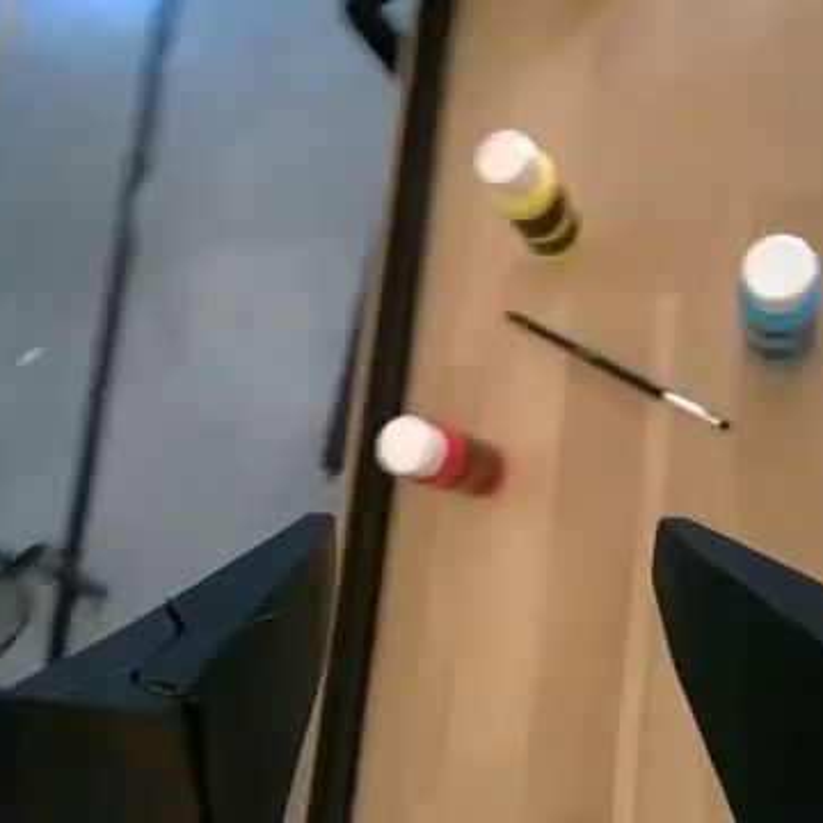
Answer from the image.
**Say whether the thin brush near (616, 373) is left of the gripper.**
no

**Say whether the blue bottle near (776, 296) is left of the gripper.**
no

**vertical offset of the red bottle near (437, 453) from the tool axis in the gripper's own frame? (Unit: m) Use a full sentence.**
The up/down move of the end effector in its own frame that lines it up with the red bottle near (437, 453) is 0.079m down.

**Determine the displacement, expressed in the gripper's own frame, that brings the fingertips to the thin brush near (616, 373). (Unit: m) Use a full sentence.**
The TCP reaches the thin brush near (616, 373) after a tool-frame translation of 0.093m right, 0.060m down and 0.293m forward.

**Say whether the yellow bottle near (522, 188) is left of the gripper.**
no

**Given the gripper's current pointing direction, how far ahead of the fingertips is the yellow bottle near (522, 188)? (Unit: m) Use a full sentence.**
Only counting the approach direction, the yellow bottle near (522, 188) is forward of the fingertip plane by 0.278m.

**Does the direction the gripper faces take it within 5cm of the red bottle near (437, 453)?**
no

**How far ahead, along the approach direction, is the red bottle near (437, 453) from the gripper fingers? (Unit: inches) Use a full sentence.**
In the pointing direction, the distance still to close between the jaws and the red bottle near (437, 453) is 8.9in.

